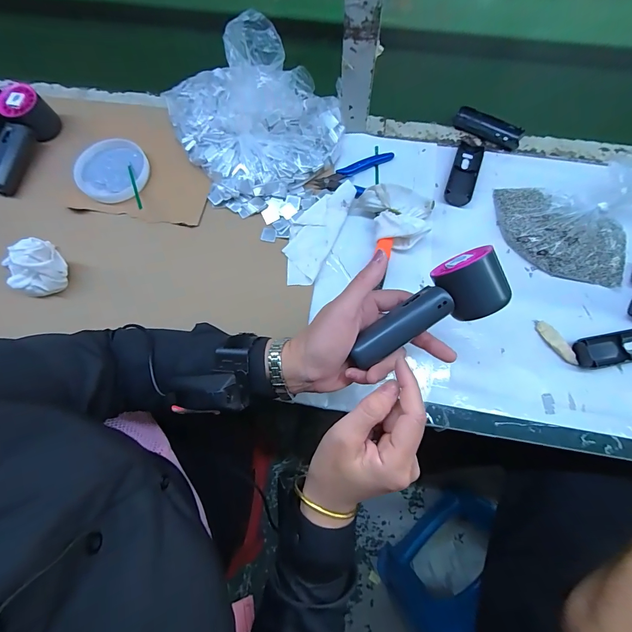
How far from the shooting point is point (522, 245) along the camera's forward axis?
436mm

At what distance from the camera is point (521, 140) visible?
49.4cm

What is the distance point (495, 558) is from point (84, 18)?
1.236 meters

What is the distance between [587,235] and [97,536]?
1.910 feet

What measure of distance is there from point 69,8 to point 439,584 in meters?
1.632

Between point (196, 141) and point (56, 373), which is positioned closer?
point (56, 373)

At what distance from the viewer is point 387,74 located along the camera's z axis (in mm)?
561

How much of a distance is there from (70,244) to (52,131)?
0.214m

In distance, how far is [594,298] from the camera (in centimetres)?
42.5

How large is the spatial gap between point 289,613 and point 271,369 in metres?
0.203

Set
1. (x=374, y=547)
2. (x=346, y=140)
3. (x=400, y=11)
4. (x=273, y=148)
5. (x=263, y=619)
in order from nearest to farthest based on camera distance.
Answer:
(x=263, y=619) → (x=273, y=148) → (x=346, y=140) → (x=400, y=11) → (x=374, y=547)

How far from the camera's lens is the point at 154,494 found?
0.259 metres

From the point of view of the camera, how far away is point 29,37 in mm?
644

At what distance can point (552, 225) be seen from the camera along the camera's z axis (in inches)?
16.97

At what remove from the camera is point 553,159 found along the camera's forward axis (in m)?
0.494

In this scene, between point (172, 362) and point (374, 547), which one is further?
point (374, 547)

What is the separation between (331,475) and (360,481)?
0.024 metres

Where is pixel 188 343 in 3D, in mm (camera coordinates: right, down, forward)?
(-129, 28, 337)

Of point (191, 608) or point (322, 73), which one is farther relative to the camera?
point (322, 73)

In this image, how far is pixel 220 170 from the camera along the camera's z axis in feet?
1.524

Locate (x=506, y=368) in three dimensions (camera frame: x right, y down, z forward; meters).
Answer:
(0.234, 0.064, 0.405)

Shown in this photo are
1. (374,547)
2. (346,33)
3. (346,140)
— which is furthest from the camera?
(374,547)

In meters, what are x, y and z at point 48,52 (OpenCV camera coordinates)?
(-0.524, -0.516, 0.648)
